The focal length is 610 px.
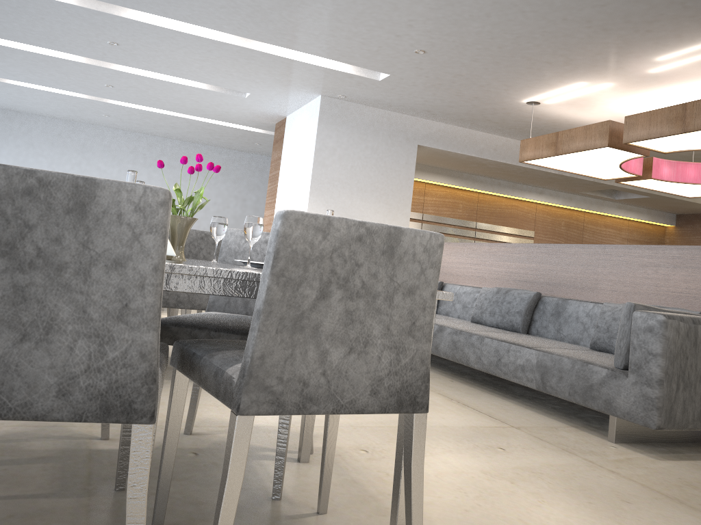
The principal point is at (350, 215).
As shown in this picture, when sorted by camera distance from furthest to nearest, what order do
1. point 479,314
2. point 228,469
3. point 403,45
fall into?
1. point 403,45
2. point 479,314
3. point 228,469

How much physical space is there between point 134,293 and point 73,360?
134 millimetres

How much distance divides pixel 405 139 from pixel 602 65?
102 inches

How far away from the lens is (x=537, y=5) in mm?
3947

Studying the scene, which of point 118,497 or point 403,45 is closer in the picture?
point 118,497

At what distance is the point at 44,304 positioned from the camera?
3.02 ft

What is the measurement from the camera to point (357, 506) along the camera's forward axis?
5.59 feet

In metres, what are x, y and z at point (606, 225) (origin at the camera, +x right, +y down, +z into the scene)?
(4.19, 0.17, 9.88)

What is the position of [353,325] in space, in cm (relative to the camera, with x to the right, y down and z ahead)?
(1, 22, 118)

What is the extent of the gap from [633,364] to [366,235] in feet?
6.71

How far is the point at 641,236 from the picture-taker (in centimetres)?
1017

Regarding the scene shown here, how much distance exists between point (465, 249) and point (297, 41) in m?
2.35

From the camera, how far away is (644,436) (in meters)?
2.86

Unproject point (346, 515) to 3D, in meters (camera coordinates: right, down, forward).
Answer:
(-0.01, 0.81, 1.63)

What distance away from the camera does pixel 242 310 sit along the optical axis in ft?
7.09

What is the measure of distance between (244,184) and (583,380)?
859cm

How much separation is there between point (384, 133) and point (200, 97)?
2302mm

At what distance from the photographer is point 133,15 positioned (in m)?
5.03

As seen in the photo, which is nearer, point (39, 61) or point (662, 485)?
point (662, 485)

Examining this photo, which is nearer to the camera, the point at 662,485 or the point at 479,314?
the point at 662,485

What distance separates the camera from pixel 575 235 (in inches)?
379

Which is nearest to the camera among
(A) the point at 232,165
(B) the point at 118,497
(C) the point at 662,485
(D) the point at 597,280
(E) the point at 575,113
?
(B) the point at 118,497

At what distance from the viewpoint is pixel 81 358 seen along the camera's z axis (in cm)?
94
